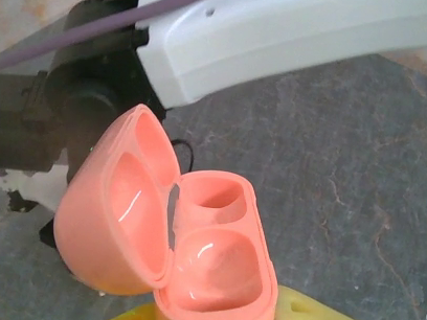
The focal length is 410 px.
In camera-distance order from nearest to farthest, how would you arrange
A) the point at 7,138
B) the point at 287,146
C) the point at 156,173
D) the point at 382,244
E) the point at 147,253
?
the point at 147,253 → the point at 156,173 → the point at 7,138 → the point at 382,244 → the point at 287,146

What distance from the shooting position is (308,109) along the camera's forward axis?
62.9cm

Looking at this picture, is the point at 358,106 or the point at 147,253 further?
the point at 358,106

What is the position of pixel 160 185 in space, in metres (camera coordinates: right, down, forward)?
(-0.012, 0.006, 0.092)

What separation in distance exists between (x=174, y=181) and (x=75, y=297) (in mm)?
374

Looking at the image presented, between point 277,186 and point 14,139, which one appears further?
point 277,186

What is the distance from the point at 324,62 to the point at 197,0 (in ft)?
0.265

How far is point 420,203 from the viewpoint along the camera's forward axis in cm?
53.7

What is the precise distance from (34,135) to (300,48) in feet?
0.589

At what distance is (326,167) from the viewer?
560 millimetres

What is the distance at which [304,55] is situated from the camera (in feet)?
0.768

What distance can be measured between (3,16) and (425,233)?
692 mm

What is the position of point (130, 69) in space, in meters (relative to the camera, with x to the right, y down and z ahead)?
(-0.046, -0.050, 0.227)

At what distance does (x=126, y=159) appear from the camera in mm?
78

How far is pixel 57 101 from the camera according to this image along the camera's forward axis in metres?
0.239

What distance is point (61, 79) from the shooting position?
0.231 meters

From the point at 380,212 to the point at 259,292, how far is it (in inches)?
19.52

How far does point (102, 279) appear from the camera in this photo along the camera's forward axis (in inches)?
2.40

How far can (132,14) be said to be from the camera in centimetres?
22.9

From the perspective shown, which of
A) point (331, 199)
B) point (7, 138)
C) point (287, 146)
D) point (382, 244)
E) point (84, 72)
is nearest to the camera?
point (84, 72)

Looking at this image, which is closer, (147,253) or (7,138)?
(147,253)

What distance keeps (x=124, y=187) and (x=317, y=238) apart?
447 mm

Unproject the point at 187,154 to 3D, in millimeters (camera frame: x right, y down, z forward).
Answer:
(-35, -8, 553)
